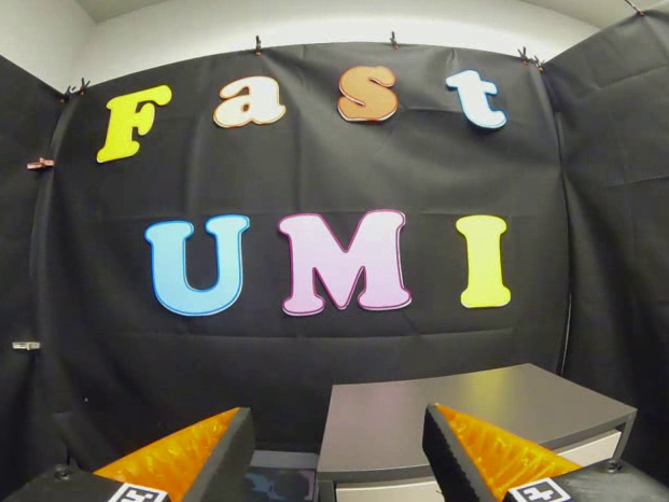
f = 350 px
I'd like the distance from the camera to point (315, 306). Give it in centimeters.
It's 94.6cm away.
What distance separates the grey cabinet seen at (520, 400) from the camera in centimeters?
Maybe 38.4cm.
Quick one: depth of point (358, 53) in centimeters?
The camera is 107.7cm from point (358, 53).
